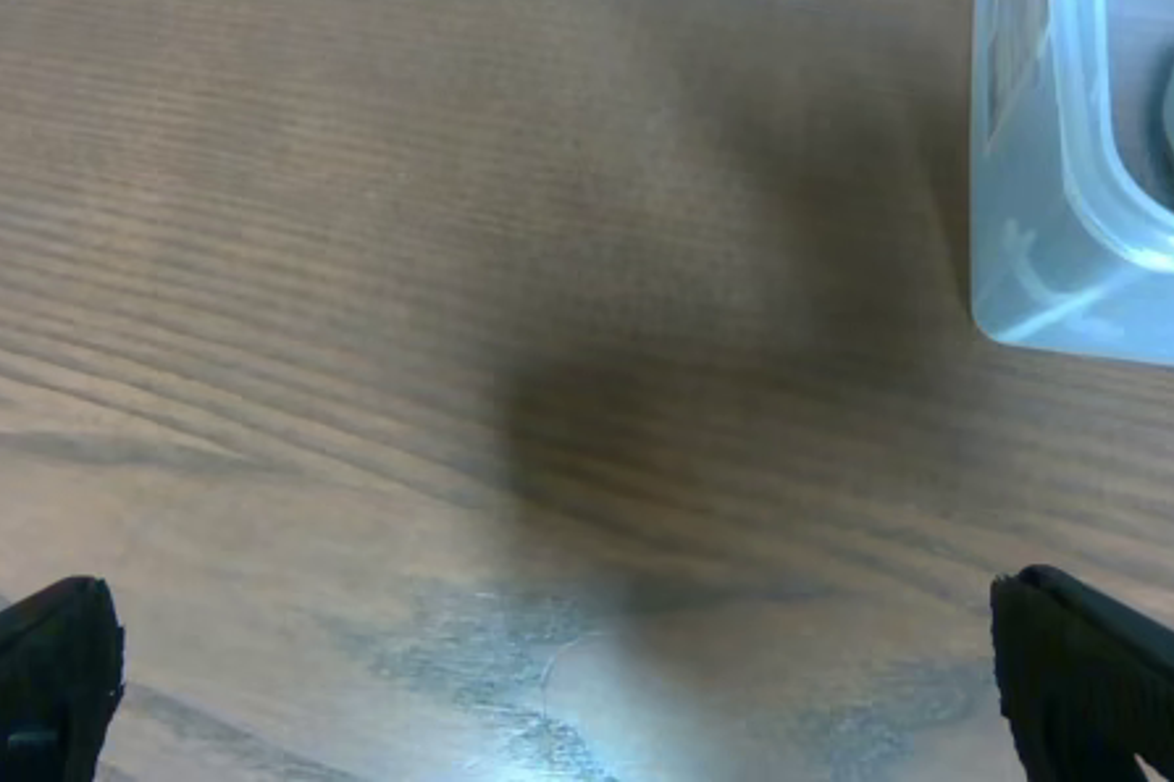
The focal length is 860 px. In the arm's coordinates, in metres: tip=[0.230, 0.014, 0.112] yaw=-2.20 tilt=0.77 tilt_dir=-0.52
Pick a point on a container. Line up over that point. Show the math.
Container: at (1146, 271)
Spot straight below the gripper: (635, 597)
Error right in the picture ≈ 0.088 m
Error up in the picture ≈ 0.051 m
Picture right, in the arm's axes = (cos(yaw), sin(yaw)) = (cos(-2.20), sin(-2.20)) = (-0.589, -0.808)
Picture up, in the arm's axes = (-sin(yaw), cos(yaw)) = (0.808, -0.589)
Move = error right * picture right + error up * picture up = 0.088 * (-0.589, -0.808) + 0.051 * (0.808, -0.589) = (-0.011, -0.101) m
Goal = tip + move = (0.230, 0.014) + (-0.011, -0.101) = (0.219, -0.087) m
Length of the move = sqrt((-0.011)^2 + (-0.101)^2) = 0.102 m
Lined up before moving (within 0.02 m)? 0.102 >= 0.02, so no
